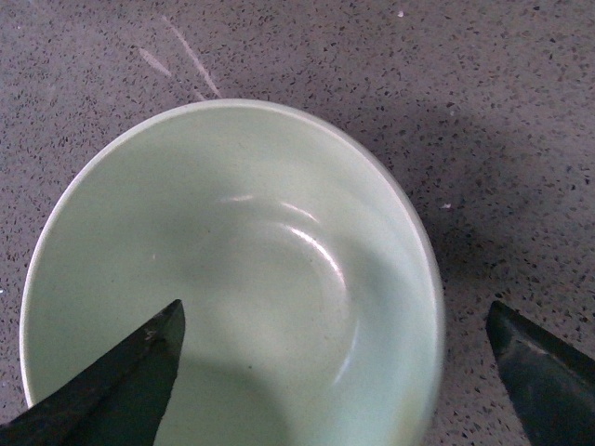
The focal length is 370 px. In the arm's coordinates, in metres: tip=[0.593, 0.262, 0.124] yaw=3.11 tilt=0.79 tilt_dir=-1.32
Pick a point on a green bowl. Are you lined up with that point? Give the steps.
Green bowl: at (232, 287)
Spot straight below the gripper: (350, 311)
Error right in the picture ≈ -0.053 m
Error up in the picture ≈ 0.009 m
Picture right, in the arm's axes = (cos(yaw), sin(yaw)) = (cos(3.11), sin(3.11)) = (-1.000, 0.032)
Picture up, in the arm's axes = (-sin(yaw), cos(yaw)) = (-0.032, -1.000)
Move = error right * picture right + error up * picture up = -0.053 * (-1.000, 0.032) + 0.009 * (-0.032, -1.000) = (0.053, -0.011) m
Goal = tip + move = (0.593, 0.262) + (0.053, -0.011) = (0.646, 0.251) m
Length of the move = sqrt(0.053^2 + (-0.011)^2) = 0.054 m
Lined up (within 0.02 m)? 0.054 >= 0.02, so no
